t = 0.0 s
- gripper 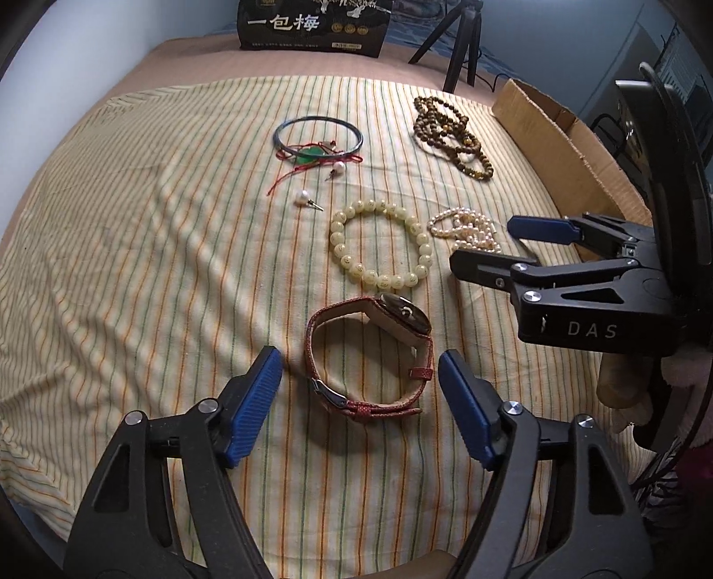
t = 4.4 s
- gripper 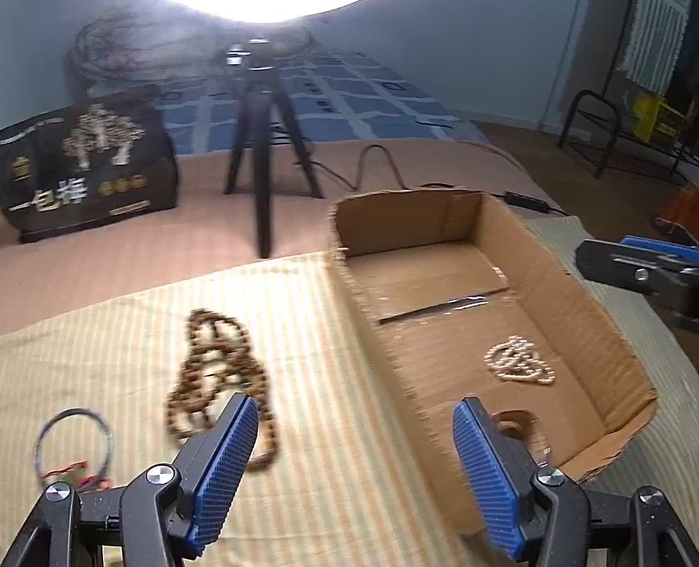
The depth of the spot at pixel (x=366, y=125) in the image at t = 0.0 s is 21 cm.
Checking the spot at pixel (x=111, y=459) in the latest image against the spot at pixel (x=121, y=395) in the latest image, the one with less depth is the spot at pixel (x=111, y=459) in the latest image.
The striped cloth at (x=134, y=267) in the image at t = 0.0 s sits 12 cm from the camera.
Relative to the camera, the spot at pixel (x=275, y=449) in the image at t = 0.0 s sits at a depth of 10 cm.
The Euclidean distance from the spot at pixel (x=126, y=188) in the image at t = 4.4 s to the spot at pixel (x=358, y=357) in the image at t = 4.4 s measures 31 cm.
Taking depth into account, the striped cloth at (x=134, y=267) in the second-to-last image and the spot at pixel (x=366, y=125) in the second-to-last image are 21 cm apart.
